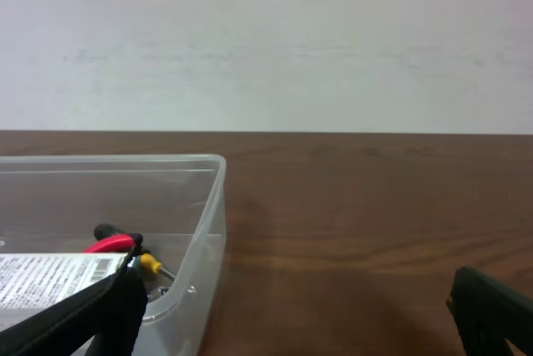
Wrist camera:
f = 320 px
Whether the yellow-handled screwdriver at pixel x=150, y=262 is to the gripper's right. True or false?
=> False.
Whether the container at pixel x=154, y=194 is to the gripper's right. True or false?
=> False.
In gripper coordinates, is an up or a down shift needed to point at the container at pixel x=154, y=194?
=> In the gripper's own frame, pointing straight at the container at pixel x=154, y=194 requires the gripper to move down.
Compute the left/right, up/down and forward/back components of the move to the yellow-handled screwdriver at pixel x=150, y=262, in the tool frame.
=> In the end effector's frame, the offset from the fingertips to the yellow-handled screwdriver at pixel x=150, y=262 is 14.3 cm left, 13.5 cm down and 17.6 cm forward.
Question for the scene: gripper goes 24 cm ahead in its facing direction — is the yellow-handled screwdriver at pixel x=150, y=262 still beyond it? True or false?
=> False.
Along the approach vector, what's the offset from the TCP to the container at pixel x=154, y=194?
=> The approach-axis offset between the TCP and the container at pixel x=154, y=194 is 23.5 cm.
